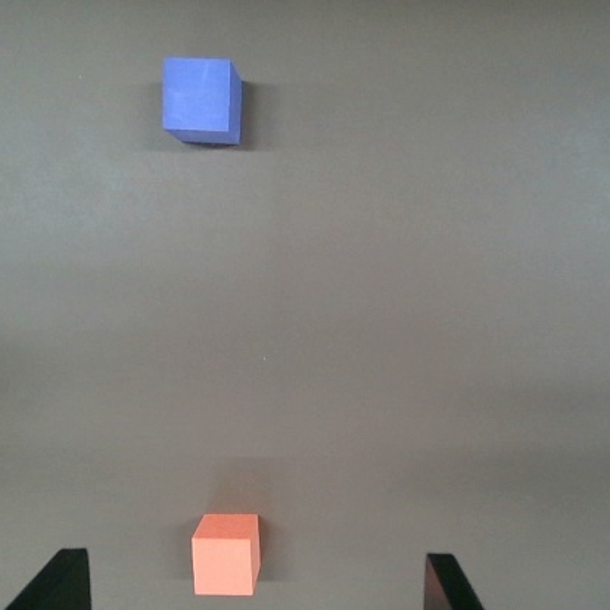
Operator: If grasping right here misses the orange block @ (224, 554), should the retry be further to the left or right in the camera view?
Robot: left
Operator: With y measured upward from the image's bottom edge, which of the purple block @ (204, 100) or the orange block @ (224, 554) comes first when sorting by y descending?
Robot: the purple block
